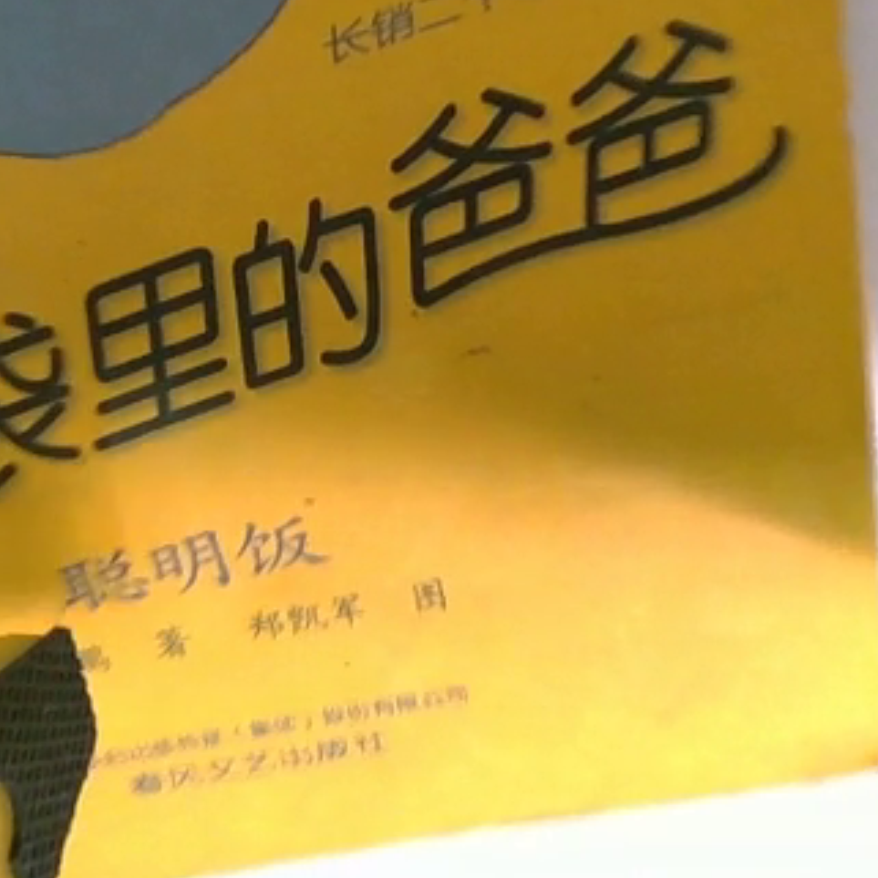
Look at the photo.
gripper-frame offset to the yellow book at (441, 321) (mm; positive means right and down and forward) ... [-6, -27, 17]
